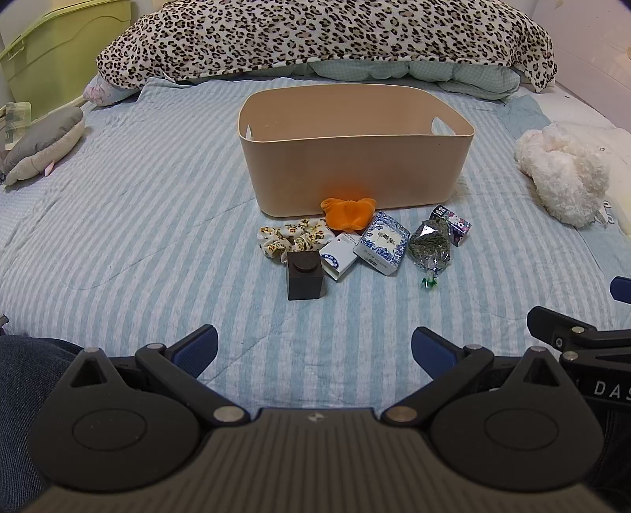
How is the floral scrunchie positioned relative to the camera? Give its x, y, z in inches, where the axes are x right, y down, z forward.
(-1.2, -0.9, 12.9)
Hey, could you tell me where the tea packet sits relative to the gripper camera? Give me x, y, z in inches, with the axes defined as x right, y down, z forward.
(5.1, -0.6, 12.4)
